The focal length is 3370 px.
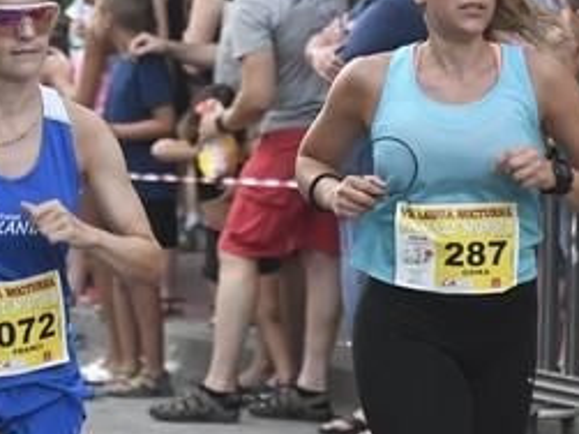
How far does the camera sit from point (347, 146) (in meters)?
7.75

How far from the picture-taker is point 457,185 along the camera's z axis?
7.39 metres

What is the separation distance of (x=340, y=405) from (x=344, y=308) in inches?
30.2

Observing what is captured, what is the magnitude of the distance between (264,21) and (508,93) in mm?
5700

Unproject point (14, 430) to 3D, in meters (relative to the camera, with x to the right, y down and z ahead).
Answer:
(-0.58, 0.45, 7.13)

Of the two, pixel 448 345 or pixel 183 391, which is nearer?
pixel 448 345

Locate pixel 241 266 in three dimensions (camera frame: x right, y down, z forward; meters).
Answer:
(-0.19, 0.19, 13.24)

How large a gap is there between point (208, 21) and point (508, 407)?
7.43m

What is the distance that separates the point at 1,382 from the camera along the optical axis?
279 inches

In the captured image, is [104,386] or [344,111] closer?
[344,111]

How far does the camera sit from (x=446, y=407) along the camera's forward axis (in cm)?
728

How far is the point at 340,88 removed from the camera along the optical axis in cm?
761

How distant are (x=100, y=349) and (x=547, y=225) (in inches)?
171

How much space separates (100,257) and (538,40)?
1.27 metres

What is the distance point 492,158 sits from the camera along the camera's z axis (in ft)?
24.2

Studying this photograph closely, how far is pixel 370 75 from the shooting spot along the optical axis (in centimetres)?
758

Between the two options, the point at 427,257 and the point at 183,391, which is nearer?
the point at 427,257

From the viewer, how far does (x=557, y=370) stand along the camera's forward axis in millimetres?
11664

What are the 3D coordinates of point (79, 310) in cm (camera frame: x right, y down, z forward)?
(-105, 47, 1690)

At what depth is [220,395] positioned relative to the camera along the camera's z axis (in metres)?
13.2

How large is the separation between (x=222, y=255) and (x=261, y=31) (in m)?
0.90
